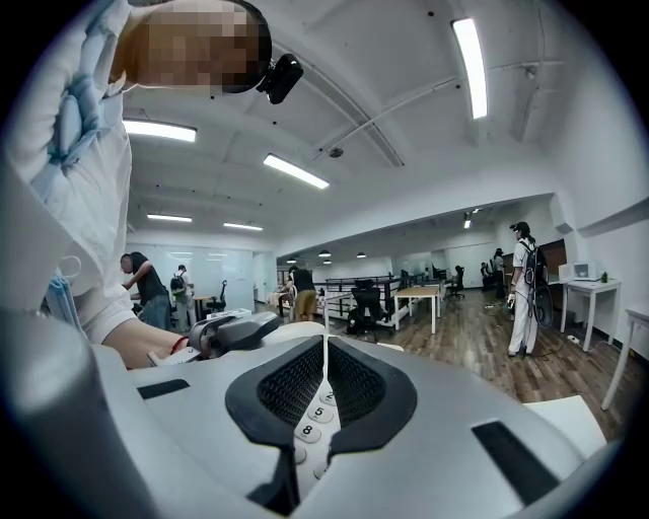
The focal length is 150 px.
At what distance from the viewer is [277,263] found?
545.5cm

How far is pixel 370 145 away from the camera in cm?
239.9

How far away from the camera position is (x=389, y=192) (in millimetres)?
2859

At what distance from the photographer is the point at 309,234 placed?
4488 millimetres

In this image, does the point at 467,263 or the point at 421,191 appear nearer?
the point at 421,191

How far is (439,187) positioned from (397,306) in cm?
234.1

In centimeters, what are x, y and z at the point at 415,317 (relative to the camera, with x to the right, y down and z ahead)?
(205.6, 132.3, 311.4)

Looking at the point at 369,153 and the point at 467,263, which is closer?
the point at 369,153

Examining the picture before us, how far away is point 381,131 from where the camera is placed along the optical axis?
1.957 metres

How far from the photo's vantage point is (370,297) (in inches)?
93.00

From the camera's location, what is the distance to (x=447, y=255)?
5.025 meters

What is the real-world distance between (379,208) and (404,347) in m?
2.614

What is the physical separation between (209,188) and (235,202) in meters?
0.924

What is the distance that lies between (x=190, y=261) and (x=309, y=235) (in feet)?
12.752

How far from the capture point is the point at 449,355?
1.424 m

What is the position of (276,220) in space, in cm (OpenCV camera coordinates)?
(-185.5, -149.8, 548.4)

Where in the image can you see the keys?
(314, 421)

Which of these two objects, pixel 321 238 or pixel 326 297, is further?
pixel 321 238
